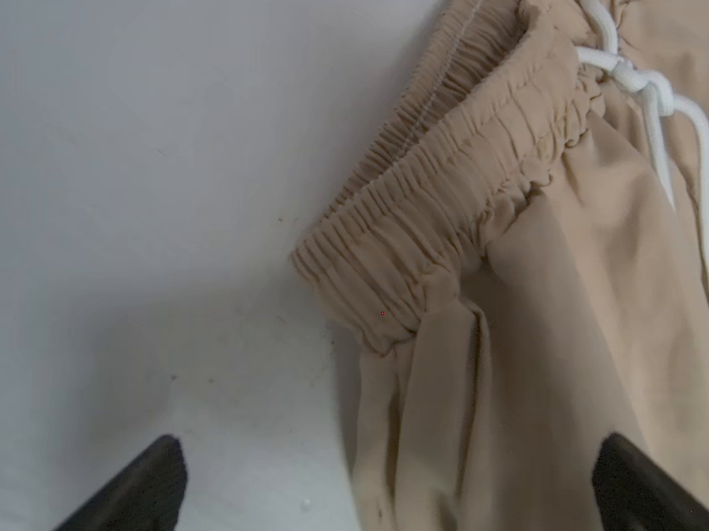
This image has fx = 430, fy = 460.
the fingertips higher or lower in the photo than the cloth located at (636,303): Lower.
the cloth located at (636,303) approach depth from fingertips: 6 centimetres.
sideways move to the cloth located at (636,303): Right 9 centimetres.
